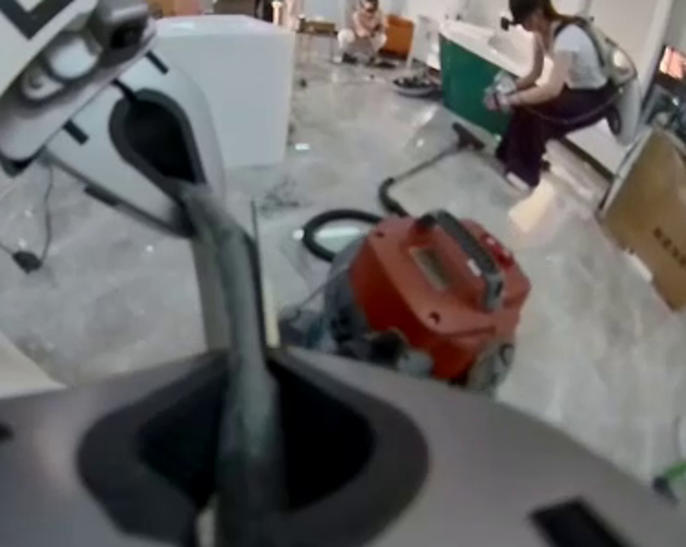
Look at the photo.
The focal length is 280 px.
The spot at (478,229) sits 439 mm from the camera.
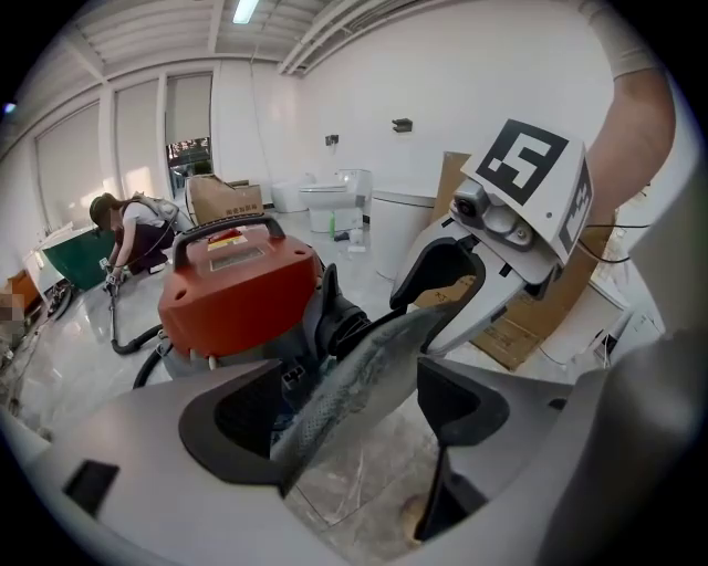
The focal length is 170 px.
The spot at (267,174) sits 2417 mm from the camera.
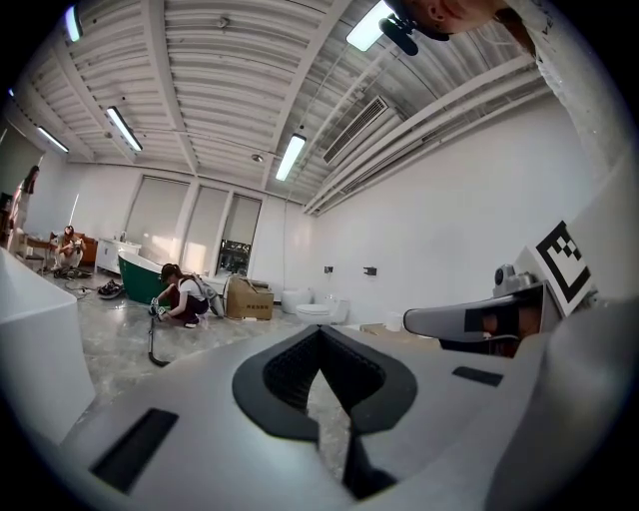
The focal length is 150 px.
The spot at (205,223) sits 3079 mm from the camera.
